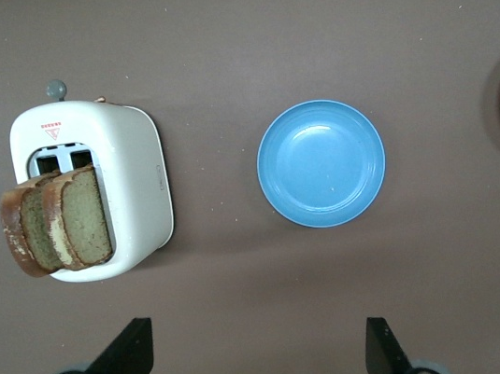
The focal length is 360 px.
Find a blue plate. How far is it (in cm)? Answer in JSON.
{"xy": [321, 156], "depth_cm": 57.5}
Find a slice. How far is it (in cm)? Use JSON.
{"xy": [30, 242], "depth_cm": 36.8}
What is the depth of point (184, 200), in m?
0.595
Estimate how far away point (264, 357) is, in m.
0.631
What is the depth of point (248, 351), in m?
0.629
